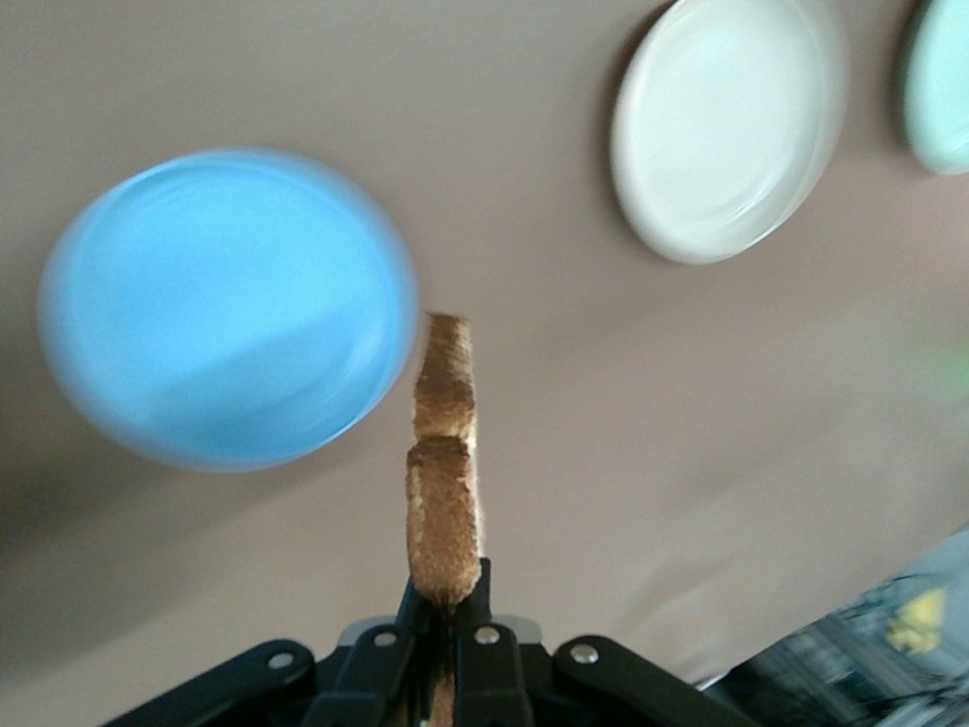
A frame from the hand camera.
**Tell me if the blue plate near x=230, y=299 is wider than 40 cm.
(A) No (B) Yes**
A

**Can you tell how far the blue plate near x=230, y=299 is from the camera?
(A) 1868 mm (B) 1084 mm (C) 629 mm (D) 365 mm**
D

